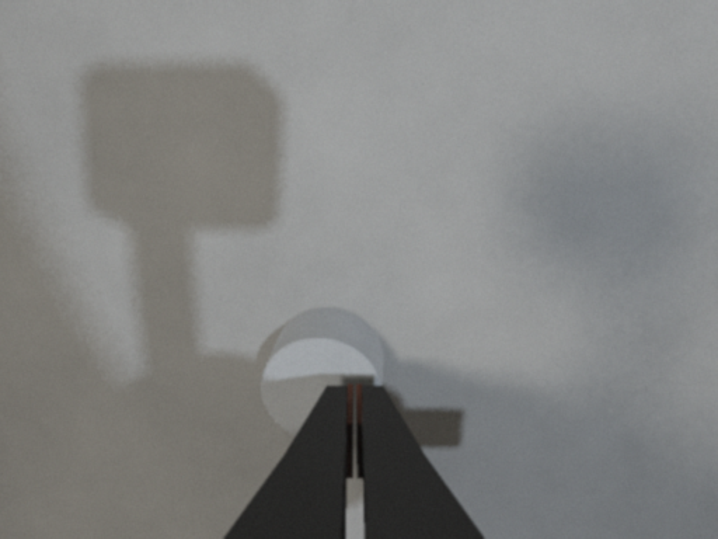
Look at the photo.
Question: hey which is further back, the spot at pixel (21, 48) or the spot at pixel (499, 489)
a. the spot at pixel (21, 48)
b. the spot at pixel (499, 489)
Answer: b

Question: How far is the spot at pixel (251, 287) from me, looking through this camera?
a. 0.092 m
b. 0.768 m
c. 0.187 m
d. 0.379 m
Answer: c

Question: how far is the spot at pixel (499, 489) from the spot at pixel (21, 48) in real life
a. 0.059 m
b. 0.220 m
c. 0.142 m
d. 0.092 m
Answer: b

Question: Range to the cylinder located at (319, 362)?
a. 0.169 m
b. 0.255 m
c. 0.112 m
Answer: a

